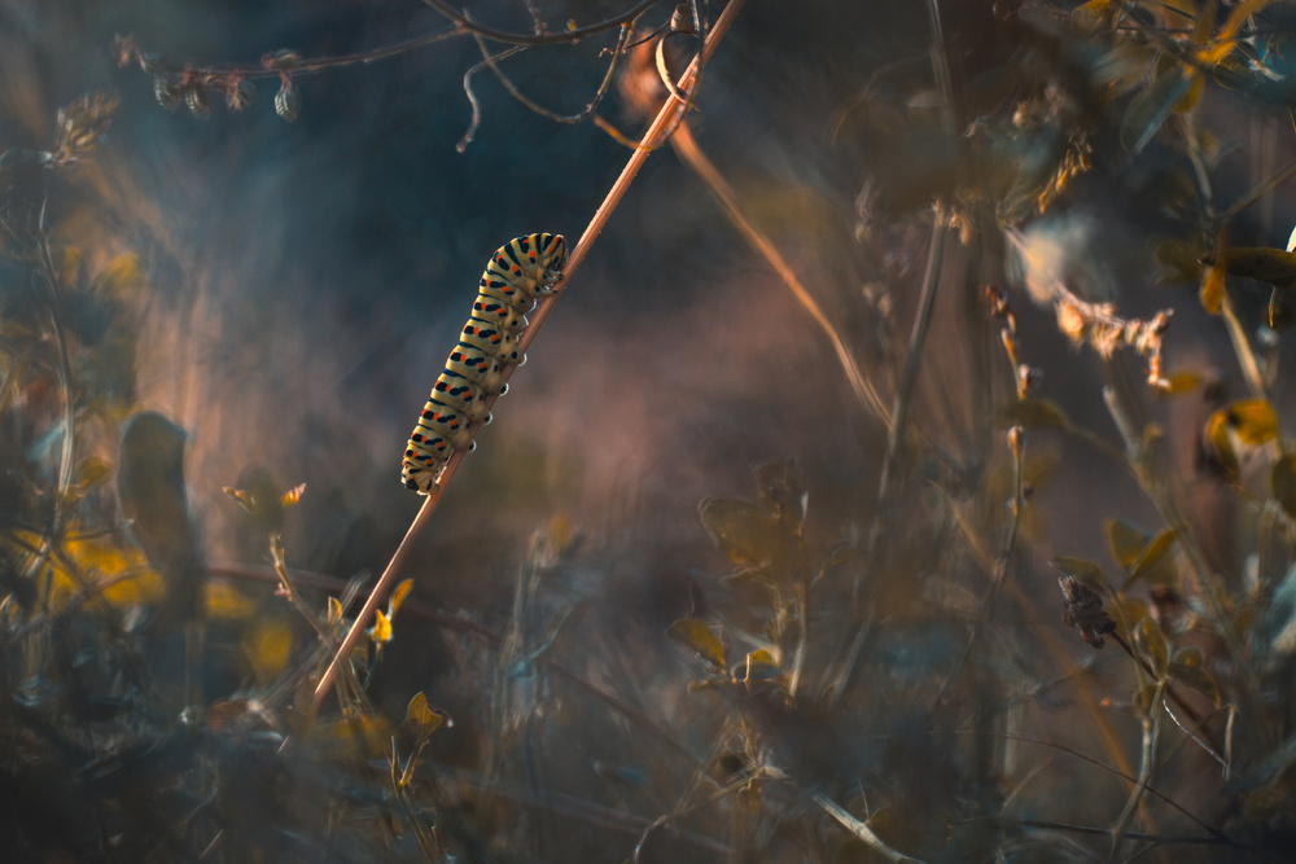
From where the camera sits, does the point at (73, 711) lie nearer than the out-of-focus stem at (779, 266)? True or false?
true
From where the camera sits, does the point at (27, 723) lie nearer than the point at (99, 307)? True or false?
true
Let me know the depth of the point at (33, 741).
around 4.3 inches
